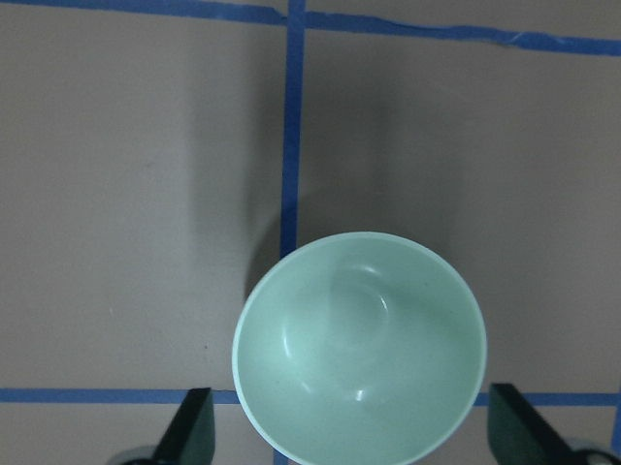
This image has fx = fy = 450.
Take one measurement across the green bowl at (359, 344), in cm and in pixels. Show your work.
Real size ≈ 13.3 cm
Edge pixels: (233, 348), (485, 348)
Size in the image = 485 - 233 = 252 px
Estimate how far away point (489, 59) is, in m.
0.27
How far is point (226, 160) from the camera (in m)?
0.27
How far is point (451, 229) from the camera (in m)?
0.29
